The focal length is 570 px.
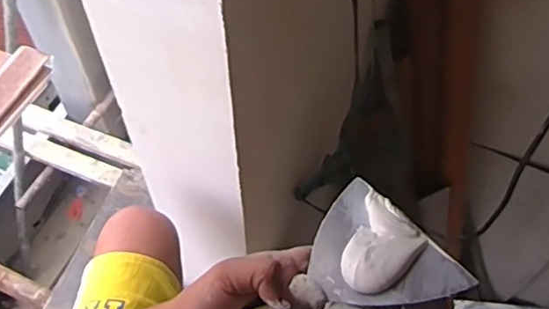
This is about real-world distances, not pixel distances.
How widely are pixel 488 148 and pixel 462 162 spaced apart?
0.402 ft

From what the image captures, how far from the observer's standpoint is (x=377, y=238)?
44.4 centimetres

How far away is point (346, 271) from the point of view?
43.0 cm

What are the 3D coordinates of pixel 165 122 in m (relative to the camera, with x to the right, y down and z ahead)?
(-0.151, -0.044, 0.806)

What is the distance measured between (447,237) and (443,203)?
168mm

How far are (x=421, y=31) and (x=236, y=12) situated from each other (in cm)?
85.9

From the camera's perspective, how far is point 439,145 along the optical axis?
2.028 meters

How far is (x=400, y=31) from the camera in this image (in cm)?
158.6

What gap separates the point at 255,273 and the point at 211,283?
33 millimetres

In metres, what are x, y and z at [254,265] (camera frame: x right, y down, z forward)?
(-0.014, 0.080, 0.409)

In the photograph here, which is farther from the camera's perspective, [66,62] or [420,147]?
[66,62]

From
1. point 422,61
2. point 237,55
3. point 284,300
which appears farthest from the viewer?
point 422,61

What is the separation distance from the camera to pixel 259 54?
3.112ft

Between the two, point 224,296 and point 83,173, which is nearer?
point 224,296

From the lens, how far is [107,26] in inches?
26.39

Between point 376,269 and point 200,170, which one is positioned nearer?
point 376,269

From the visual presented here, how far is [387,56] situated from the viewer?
1.533 m

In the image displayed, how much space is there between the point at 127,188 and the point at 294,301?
1089 mm

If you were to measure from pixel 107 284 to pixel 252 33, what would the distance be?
1.475 ft

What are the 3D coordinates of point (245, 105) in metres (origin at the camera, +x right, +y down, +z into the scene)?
(-0.050, -0.085, 0.990)

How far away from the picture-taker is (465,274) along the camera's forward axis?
40.8 centimetres

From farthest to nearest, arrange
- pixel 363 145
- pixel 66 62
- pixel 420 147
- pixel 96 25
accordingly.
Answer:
1. pixel 66 62
2. pixel 420 147
3. pixel 363 145
4. pixel 96 25

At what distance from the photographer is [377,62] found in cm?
146.9
